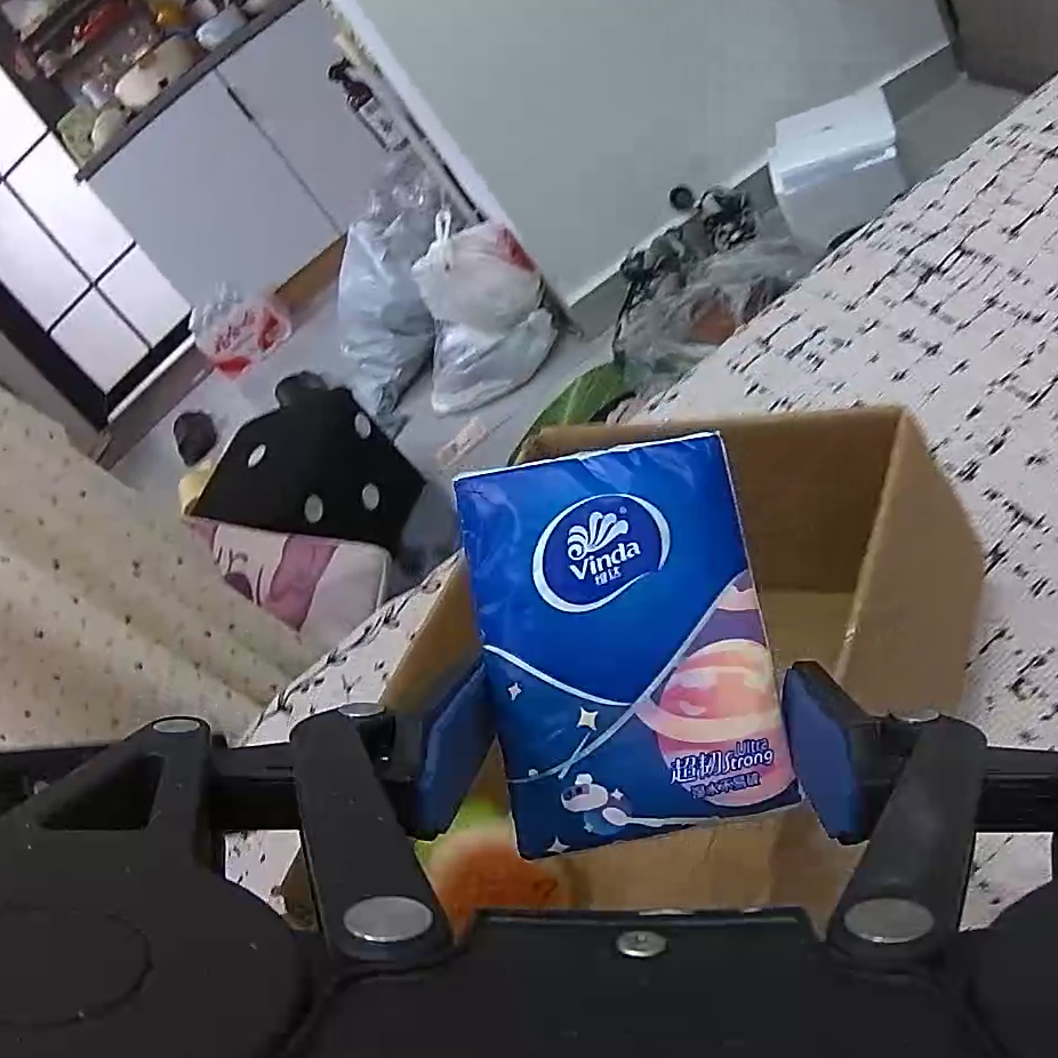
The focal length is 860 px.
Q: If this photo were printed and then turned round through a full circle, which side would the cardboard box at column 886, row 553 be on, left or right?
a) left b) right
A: b
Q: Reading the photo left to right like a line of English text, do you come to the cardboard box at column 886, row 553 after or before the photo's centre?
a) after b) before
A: a
